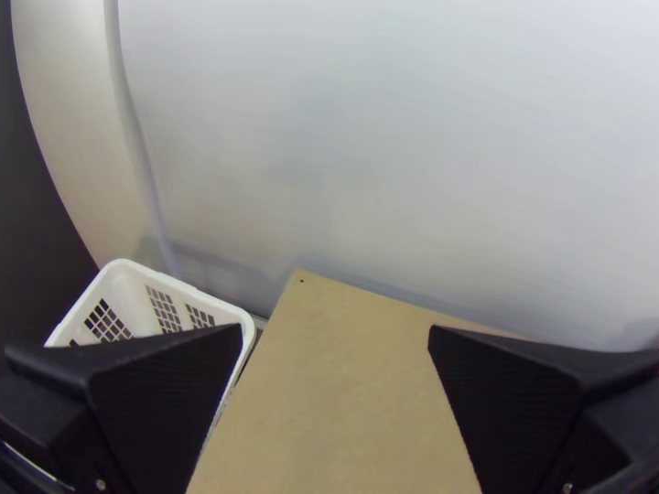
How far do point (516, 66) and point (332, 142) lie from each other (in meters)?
0.309

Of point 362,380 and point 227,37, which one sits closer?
point 227,37

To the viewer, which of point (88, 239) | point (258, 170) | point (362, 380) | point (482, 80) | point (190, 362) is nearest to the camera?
point (190, 362)

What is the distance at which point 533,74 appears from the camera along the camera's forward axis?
1.033ft

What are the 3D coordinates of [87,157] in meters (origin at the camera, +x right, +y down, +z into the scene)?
(-0.673, -0.252, 0.662)

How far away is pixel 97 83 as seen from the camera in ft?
1.593

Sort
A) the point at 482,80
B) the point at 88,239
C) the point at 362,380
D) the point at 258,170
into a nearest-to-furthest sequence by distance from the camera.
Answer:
1. the point at 482,80
2. the point at 362,380
3. the point at 258,170
4. the point at 88,239

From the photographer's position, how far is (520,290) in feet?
1.872

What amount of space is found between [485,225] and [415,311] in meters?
0.221

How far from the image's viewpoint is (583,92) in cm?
29.6

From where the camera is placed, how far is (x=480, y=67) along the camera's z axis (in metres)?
0.339

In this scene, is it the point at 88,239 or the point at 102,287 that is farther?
the point at 88,239

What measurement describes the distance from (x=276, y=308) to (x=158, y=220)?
1.483 feet

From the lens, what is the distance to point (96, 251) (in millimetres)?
1037

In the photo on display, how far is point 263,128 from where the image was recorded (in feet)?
1.668

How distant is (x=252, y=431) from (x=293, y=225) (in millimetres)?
401

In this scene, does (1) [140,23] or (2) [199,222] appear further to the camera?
(2) [199,222]

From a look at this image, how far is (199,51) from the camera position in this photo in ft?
1.402

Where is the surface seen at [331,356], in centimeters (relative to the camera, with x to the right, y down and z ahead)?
(0.4, 19.0, 52.8)

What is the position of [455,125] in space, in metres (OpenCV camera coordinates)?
(0.182, -0.177, 0.410)

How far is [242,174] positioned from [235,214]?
0.114 meters

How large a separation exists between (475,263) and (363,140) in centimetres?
31.7

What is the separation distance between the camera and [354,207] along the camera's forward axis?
0.567 m
